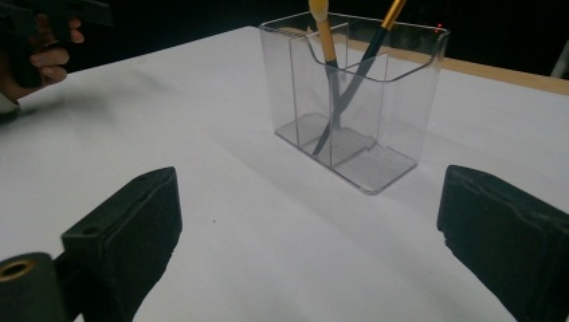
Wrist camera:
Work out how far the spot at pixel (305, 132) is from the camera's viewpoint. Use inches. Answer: 9.5 inches.
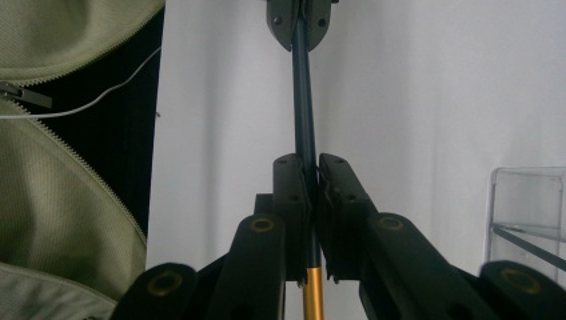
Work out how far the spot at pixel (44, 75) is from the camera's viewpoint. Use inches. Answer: 7.5 inches.
